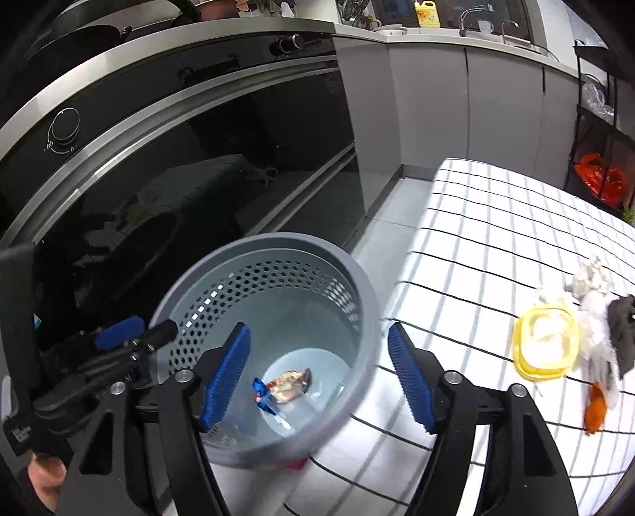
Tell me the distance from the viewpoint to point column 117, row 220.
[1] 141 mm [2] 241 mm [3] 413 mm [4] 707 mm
[2] 241 mm
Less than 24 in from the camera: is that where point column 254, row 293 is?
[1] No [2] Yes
[2] Yes
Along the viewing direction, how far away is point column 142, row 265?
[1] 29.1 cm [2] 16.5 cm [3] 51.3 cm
[1] 29.1 cm
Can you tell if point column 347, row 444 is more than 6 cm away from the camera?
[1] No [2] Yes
[2] Yes
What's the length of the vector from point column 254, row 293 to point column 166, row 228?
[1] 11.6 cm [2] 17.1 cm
[2] 17.1 cm
